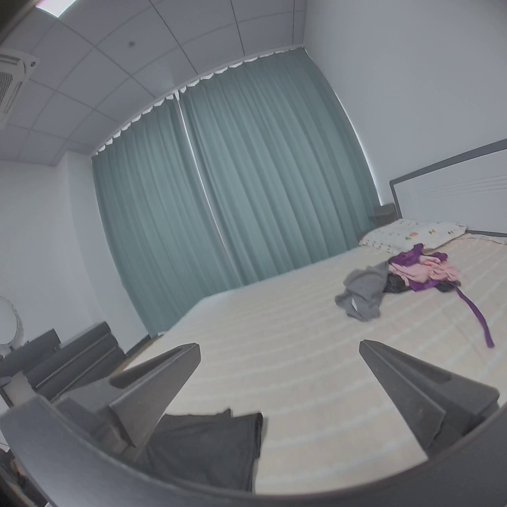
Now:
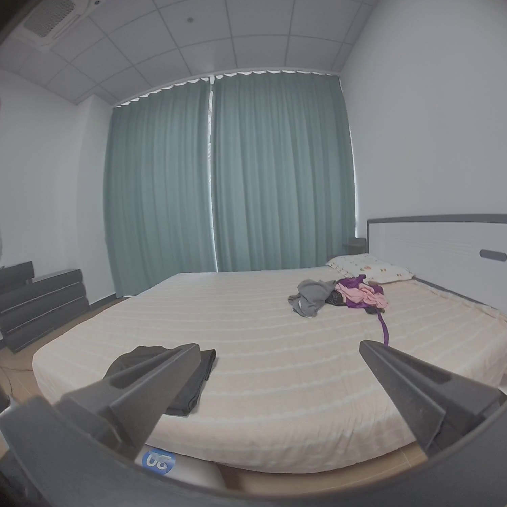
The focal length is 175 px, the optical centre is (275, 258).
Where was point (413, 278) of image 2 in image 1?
[466, 231]
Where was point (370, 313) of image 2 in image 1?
[445, 291]
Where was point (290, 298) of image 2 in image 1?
[338, 299]
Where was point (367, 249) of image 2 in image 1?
[399, 213]
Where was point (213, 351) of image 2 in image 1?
[258, 414]
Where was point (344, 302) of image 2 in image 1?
[407, 286]
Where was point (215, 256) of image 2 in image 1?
[236, 271]
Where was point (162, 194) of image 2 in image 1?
[164, 223]
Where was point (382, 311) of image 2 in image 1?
[458, 285]
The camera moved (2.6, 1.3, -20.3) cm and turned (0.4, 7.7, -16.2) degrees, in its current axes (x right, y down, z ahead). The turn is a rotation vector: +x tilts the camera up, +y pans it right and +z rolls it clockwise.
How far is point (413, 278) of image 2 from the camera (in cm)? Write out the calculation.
Match in image 1: (466, 231)
Lens distortion: too large to triangulate
Estimated depth ≈ 104.0 cm
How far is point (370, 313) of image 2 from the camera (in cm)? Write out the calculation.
Match in image 1: (445, 291)
Lens distortion: too large to triangulate
Estimated depth ≈ 70.3 cm
